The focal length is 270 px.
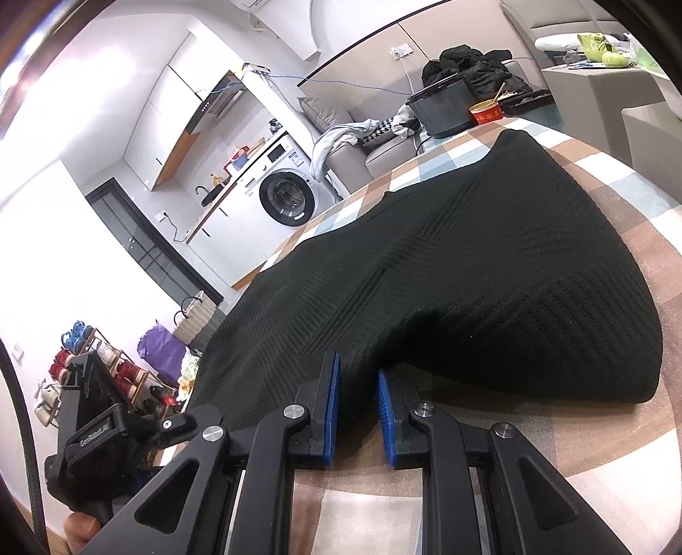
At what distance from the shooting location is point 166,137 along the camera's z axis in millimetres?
2131

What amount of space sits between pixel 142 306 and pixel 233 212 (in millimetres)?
1343

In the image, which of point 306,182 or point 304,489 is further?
point 306,182

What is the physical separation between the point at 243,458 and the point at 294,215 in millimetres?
2366

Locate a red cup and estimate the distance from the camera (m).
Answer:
(487,114), 0.707 m

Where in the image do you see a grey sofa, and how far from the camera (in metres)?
(364,157), 1.722 metres

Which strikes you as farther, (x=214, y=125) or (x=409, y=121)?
(x=214, y=125)

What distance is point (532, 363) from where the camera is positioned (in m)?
0.08

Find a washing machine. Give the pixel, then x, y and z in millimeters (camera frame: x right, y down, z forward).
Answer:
[284, 198], at (-526, -735, 2346)

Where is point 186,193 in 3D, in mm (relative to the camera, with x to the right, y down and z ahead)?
(-1996, -1108, 2880)

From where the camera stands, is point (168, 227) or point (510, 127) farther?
point (168, 227)

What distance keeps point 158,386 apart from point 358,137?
2303 mm

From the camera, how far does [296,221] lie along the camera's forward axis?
90.94 inches

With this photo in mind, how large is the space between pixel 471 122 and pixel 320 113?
158.7 cm

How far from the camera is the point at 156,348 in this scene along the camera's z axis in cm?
143.3

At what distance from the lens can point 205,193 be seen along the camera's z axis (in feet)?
9.18

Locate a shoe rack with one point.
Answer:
[106,353]

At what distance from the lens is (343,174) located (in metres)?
1.80

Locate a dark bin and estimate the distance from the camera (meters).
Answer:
[446, 105], 0.814 meters

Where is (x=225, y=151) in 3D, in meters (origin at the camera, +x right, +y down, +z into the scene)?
(-1.267, -1.394, 2.472)

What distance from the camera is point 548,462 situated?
42 millimetres

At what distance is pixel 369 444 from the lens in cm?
13.5
